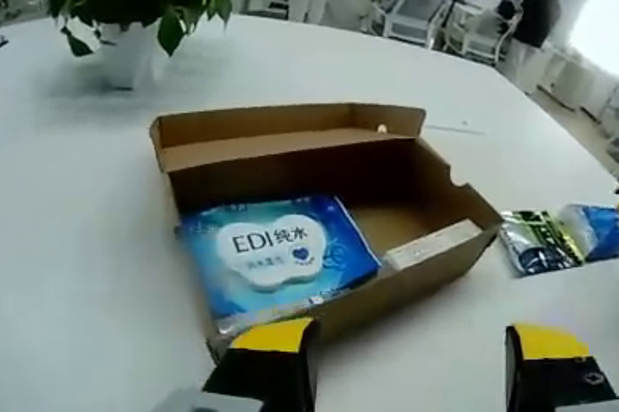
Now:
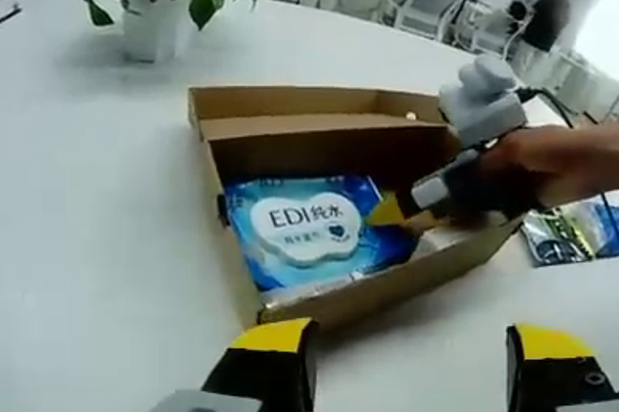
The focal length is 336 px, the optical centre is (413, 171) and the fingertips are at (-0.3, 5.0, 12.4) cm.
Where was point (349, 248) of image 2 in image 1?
[313, 271]
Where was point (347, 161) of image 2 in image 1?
[314, 181]
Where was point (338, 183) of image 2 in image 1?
[304, 204]
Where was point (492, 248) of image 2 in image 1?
[468, 262]
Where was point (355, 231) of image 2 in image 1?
[320, 253]
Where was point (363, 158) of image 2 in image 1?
[330, 177]
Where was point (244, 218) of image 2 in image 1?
[207, 245]
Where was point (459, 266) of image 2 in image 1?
[431, 282]
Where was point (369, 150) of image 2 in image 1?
[337, 168]
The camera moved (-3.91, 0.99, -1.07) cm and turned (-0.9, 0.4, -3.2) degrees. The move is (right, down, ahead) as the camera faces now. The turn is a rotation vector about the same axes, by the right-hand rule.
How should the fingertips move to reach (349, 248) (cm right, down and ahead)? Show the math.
Match in image 1: (313, 271)
Lens distortion: too large to triangulate
Depth by eye ≈ 29.0 cm
Right of the camera ≈ -5.7 cm
Down from the camera ≈ 6.9 cm
Offset = (right, down, depth) - fingertips = (-5.7, 6.9, 29.0) - (-0.3, 5.0, 12.4) = (-5.4, 1.9, 16.6) cm
Between the fingers? no
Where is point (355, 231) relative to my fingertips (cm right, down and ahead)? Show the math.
Match in image 1: (320, 253)
Lens distortion: too large to triangulate
Depth by eye ≈ 31.1 cm
Right of the camera ≈ -5.5 cm
Down from the camera ≈ 5.7 cm
Offset = (right, down, depth) - fingertips = (-5.5, 5.7, 31.1) - (-0.3, 5.0, 12.4) = (-5.2, 0.7, 18.7) cm
Between the fingers? no
